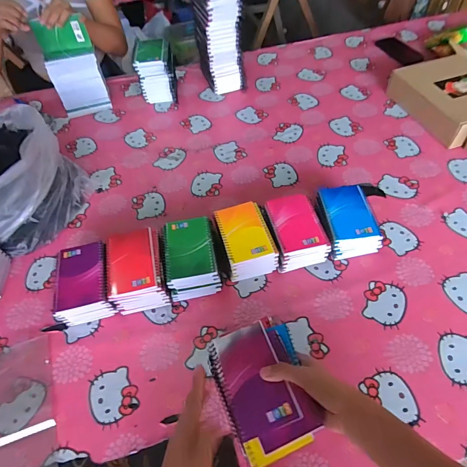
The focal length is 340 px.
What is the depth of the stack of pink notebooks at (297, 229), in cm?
67.2
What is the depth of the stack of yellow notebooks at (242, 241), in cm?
66.3
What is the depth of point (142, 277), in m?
0.592
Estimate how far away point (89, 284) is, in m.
0.589
